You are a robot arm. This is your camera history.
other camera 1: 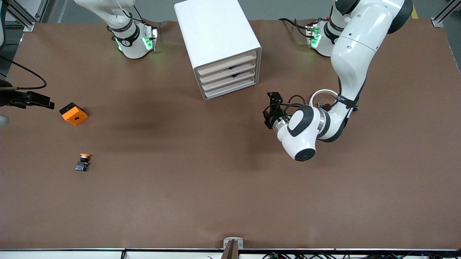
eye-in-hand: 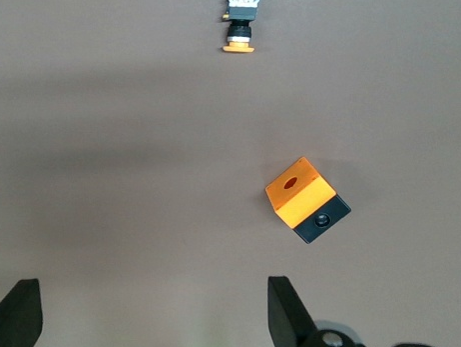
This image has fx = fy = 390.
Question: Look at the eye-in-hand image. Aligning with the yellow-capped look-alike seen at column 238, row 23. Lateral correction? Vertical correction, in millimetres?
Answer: 85 right / 168 up

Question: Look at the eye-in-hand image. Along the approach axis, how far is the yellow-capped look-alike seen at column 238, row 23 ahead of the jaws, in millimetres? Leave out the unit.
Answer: 322

